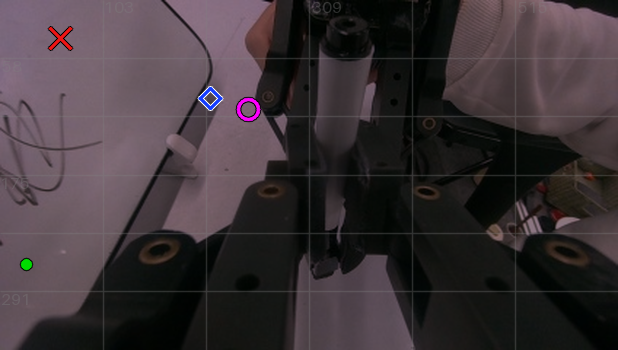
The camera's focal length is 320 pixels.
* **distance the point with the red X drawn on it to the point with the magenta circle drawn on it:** 15.1 centimetres
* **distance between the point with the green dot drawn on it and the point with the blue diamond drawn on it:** 19.9 centimetres
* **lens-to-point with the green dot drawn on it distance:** 13.8 centimetres
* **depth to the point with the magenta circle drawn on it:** 30.3 centimetres
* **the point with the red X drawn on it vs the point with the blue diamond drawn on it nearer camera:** the point with the red X drawn on it
